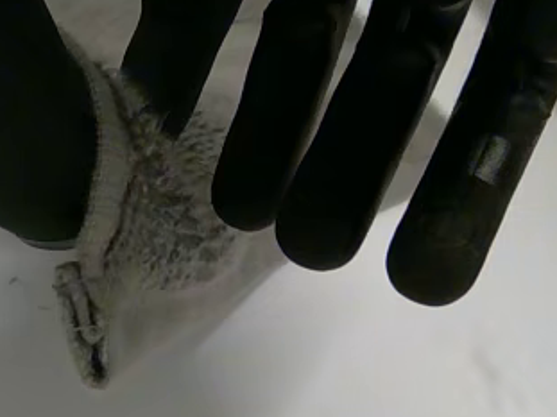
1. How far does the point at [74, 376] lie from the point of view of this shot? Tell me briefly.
The depth is 7.7 inches.
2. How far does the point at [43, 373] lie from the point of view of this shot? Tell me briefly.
The depth is 7.5 inches.
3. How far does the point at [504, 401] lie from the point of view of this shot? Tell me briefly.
The depth is 12.8 inches.
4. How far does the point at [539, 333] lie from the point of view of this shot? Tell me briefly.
The depth is 15.2 inches.
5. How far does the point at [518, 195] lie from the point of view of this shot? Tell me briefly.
The depth is 19.0 inches.
